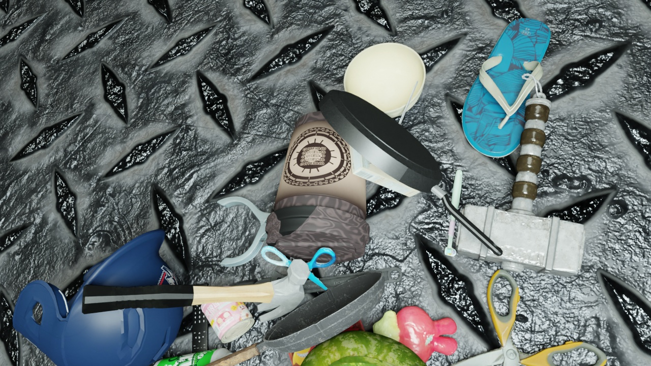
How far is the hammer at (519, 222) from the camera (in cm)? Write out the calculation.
Opposite edges: (533, 92), (533, 270)
True span across the line of sight ≈ 28.6 cm
Span in the image = 270 - 92 = 178 px
Focal length ≈ 470 px
Depth = focal length * true span / span in the image = 470 * 28.6 / 178 = 75.5 cm
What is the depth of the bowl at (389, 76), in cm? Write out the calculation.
Opposite edges: (354, 57), (420, 94)
True span across the line of sight ≈ 14.6 cm
Span in the image = sqrt((420 - 354)^2 + (94 - 57)^2) = 76 px
Depth = focal length * true span / span in the image = 470 * 14.6 / 76 = 90.3 cm
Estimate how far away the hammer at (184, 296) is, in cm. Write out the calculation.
Opposite edges: (82, 307), (307, 280)
True span across the line of sight ≈ 34.8 cm
Span in the image = sqrt((307 - 82)^2 + (307 - 280)^2) = 227 px
Depth = focal length * true span / span in the image = 470 * 34.8 / 227 = 72.1 cm
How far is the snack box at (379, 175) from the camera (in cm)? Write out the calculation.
Opposite edges: (349, 145), (419, 192)
True span across the line of sight ≈ 14.5 cm
Span in the image = sqrt((419 - 349)^2 + (192 - 145)^2) = 84 px
Depth = focal length * true span / span in the image = 470 * 14.5 / 84 = 81.1 cm
